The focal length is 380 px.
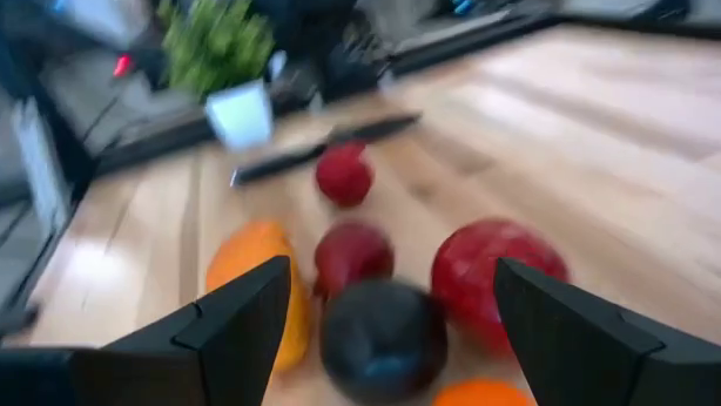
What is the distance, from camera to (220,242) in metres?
0.313

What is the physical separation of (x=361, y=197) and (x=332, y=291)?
0.370ft

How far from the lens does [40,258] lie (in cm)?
35.5

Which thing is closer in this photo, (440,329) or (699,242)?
(440,329)

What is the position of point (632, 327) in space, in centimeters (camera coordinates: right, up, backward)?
(4.7, -2.2, -6.6)

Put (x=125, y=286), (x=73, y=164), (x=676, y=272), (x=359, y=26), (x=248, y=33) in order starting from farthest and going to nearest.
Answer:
(x=359, y=26) > (x=73, y=164) > (x=248, y=33) > (x=125, y=286) > (x=676, y=272)

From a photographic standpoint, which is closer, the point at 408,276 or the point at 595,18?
the point at 408,276

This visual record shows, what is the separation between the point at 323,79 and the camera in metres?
0.530

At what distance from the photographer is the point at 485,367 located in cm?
17.9

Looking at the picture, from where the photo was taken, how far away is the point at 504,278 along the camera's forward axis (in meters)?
0.101

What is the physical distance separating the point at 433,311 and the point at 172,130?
1.638 feet

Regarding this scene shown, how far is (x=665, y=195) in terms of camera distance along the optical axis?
24.8 centimetres

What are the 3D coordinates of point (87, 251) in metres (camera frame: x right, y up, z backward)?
(-0.250, -0.045, -0.347)

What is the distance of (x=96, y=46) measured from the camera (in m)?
0.438

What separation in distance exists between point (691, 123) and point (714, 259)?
16.5 centimetres

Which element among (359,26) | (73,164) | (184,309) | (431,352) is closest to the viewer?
(184,309)

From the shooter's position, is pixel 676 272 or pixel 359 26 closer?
pixel 676 272

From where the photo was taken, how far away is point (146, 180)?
1.499ft

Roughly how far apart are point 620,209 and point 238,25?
0.388m

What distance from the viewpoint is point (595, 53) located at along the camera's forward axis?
483 millimetres

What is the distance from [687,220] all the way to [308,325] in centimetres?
22.9

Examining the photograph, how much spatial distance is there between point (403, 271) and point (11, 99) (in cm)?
47.7

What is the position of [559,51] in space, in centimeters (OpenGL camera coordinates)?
(26.6, 20.3, -51.6)
